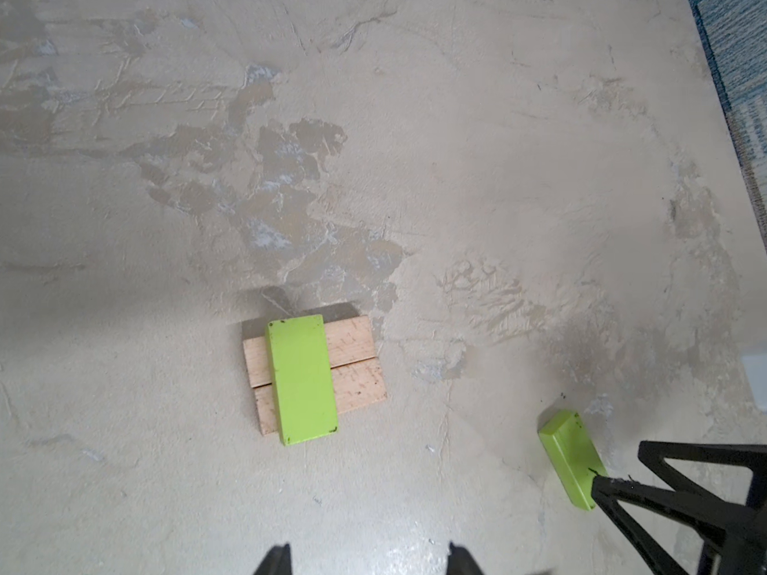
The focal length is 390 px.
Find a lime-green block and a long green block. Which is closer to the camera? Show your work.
Lime-green block: at (567, 442), depth ≈ 28.0 cm
Long green block: at (305, 403), depth ≈ 20.3 cm
Depths: 20.3 < 28.0
Closer: long green block
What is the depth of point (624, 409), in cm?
32.6
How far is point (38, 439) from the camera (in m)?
0.19
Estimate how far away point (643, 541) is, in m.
0.23
